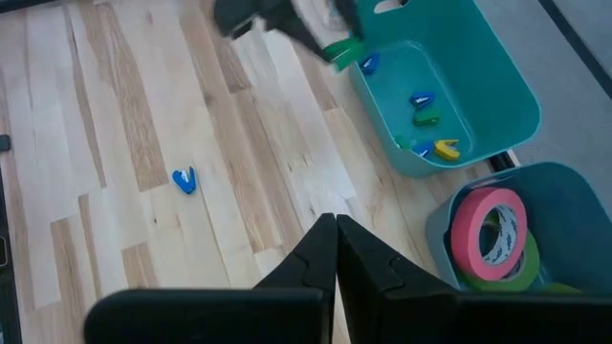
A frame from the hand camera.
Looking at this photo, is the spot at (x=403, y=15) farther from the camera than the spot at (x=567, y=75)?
nope
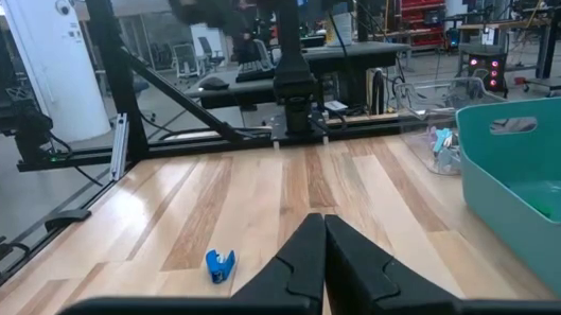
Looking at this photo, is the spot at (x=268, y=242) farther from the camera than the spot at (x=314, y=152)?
nope
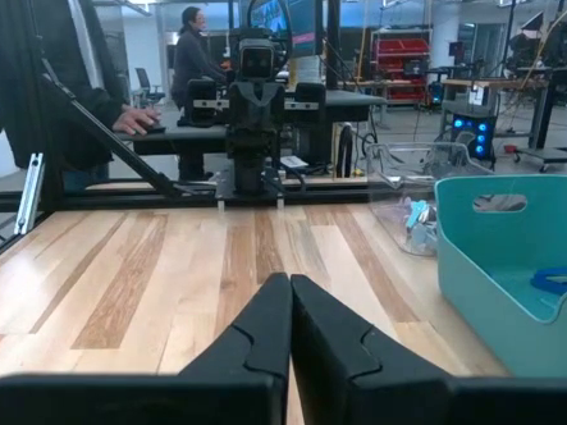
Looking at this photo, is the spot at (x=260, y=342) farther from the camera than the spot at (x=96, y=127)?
nope
